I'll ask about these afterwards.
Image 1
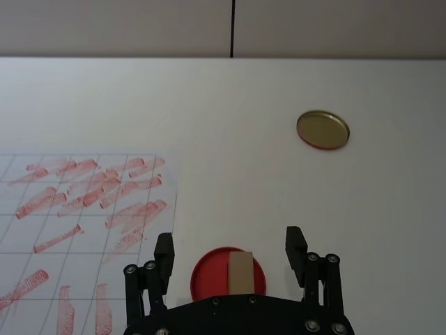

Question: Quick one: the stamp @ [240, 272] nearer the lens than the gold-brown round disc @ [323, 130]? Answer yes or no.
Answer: Yes.

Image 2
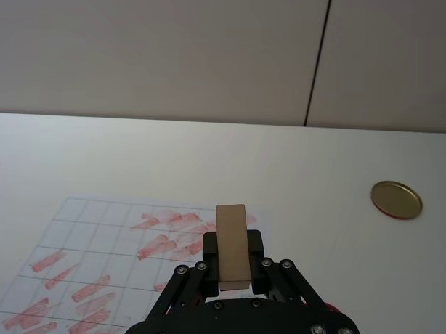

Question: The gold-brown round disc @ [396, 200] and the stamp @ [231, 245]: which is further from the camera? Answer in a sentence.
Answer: My answer is the gold-brown round disc.

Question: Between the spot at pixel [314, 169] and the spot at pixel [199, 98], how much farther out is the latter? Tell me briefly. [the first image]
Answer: 60 mm farther.

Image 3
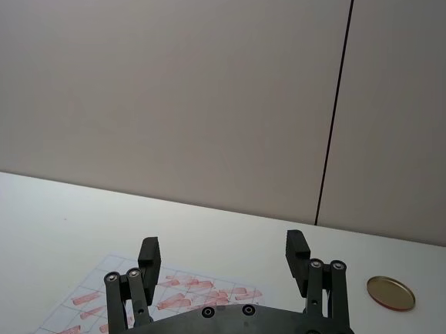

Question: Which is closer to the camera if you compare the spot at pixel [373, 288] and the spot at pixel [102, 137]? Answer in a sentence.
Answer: The spot at pixel [373, 288] is nearer the lens.

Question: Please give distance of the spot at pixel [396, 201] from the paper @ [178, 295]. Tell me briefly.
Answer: Roughly 417 mm in a straight line.

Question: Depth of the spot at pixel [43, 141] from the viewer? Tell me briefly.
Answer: Estimated at 729 mm.

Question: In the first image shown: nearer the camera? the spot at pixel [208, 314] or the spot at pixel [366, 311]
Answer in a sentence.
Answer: It looks like the spot at pixel [208, 314] is nearer.

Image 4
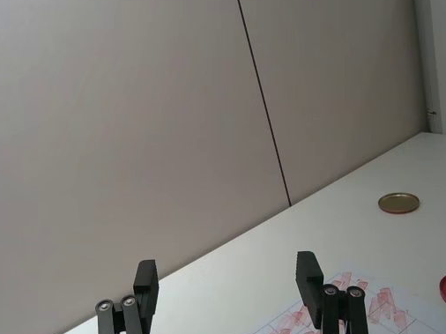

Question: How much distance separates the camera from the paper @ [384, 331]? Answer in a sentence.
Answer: It's roughly 397 mm from the lens.

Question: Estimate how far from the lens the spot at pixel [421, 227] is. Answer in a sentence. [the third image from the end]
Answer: The spot at pixel [421, 227] sits about 364 mm away.

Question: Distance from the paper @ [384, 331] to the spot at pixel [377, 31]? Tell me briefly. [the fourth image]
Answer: approx 604 mm

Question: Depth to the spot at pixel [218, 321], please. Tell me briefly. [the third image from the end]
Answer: Somewhere near 104 mm.

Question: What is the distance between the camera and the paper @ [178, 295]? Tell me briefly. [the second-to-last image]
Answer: Approximately 453 mm.

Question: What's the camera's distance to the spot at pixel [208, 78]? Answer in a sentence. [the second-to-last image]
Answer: It's 563 mm away.

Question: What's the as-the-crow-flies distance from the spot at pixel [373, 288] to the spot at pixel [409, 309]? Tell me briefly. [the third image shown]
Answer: Best guess: 50 mm.

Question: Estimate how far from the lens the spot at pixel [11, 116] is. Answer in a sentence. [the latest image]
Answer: It's about 435 mm away.

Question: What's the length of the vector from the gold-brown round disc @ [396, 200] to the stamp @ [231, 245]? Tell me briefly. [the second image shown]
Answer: Best guess: 325 mm.

